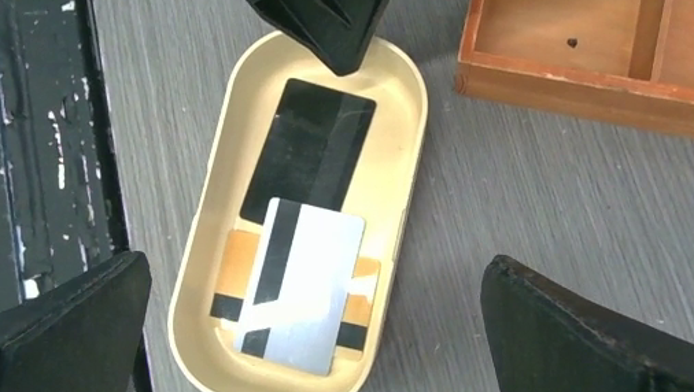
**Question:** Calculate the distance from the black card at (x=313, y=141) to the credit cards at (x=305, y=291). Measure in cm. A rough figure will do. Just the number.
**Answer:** 8

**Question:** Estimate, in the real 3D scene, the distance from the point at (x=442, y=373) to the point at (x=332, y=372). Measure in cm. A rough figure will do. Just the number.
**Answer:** 6

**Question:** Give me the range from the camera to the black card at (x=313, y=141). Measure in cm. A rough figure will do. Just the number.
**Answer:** 33

